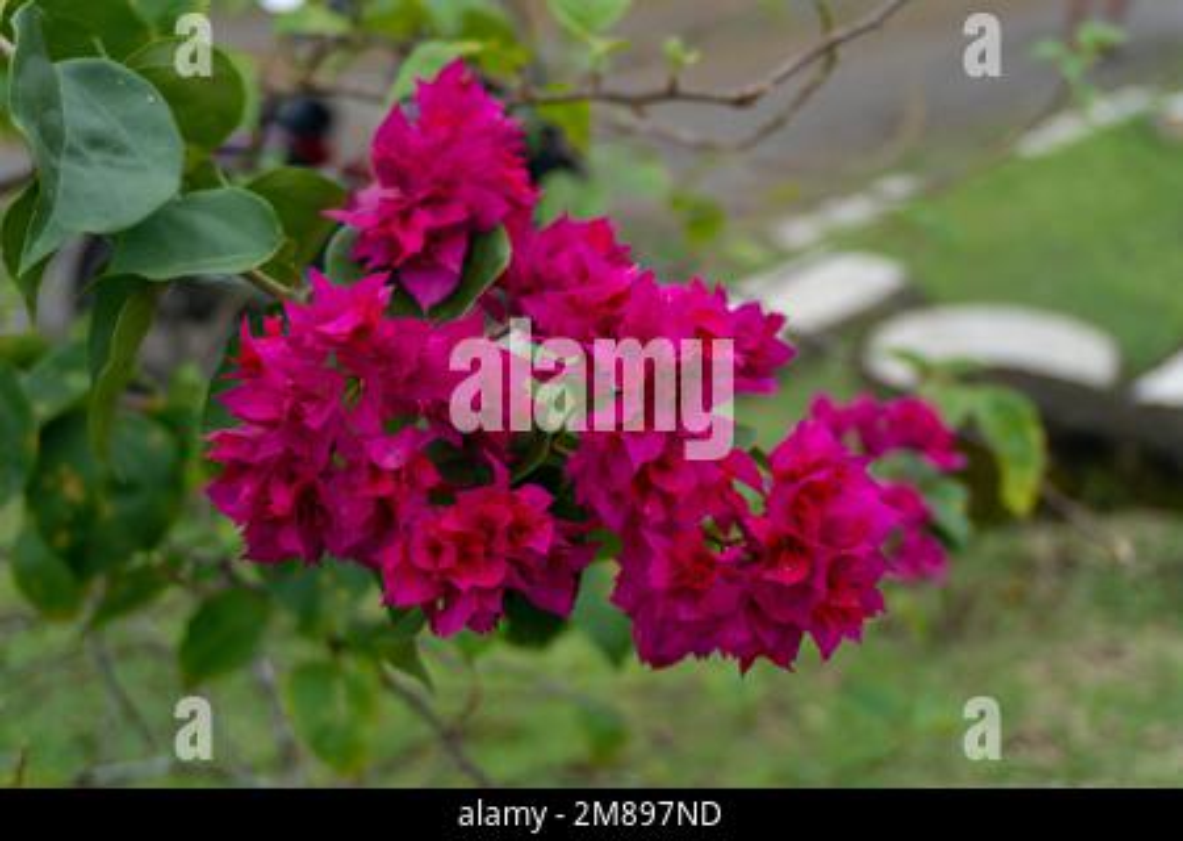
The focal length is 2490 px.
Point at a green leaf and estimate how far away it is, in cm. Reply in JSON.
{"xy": [90, 143], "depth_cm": 90.1}
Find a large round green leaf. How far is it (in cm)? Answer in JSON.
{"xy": [201, 237], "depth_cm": 94.6}
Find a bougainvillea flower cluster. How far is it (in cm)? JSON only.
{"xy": [563, 495], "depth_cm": 98.5}
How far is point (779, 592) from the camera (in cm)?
94.0
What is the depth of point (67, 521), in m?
1.362
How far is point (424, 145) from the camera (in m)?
1.007
